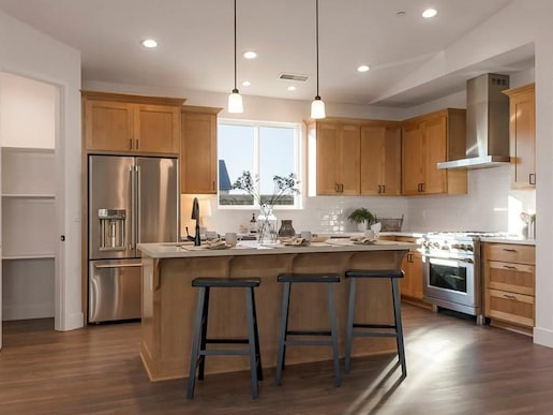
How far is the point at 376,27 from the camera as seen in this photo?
5086 millimetres

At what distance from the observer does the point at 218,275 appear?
142 inches

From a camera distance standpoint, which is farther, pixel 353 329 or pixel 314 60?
pixel 314 60

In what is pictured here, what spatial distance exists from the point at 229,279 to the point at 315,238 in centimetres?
249

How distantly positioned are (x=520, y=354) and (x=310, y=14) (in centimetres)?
352

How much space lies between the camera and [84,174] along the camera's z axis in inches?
211

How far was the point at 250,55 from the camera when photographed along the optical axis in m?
5.58

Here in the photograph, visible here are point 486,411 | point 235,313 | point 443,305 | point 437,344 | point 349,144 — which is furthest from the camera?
point 349,144

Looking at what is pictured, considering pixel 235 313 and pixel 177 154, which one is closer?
pixel 235 313

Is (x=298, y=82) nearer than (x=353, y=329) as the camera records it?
No

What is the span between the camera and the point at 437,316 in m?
5.64

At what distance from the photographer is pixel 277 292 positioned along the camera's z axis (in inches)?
149

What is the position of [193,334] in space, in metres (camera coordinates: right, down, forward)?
(-0.57, 0.87, 3.49)

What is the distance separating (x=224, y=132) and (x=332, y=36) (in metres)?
2.27

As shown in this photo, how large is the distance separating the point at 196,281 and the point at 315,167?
13.2 ft

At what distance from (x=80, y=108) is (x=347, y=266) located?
10.9ft

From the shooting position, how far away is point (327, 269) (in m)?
3.89

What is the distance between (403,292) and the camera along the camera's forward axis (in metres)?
6.53

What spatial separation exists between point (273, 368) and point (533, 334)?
8.28ft

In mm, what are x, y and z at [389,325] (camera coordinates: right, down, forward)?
(895, 933, 3970)

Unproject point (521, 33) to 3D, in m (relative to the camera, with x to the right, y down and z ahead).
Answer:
(2.28, -1.62, 4.66)

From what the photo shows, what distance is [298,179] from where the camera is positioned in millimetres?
7240

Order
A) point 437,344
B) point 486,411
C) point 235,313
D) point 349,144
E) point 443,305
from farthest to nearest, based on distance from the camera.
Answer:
point 349,144 → point 443,305 → point 437,344 → point 235,313 → point 486,411
